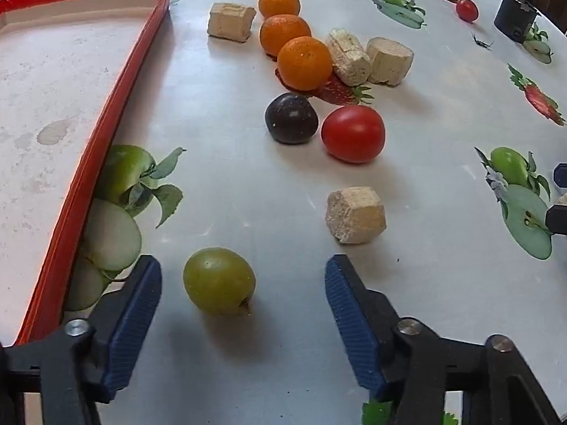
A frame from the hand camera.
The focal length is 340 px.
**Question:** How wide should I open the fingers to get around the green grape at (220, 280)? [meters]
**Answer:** 0.027 m

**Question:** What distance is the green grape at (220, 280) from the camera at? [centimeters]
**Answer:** 11.3 cm

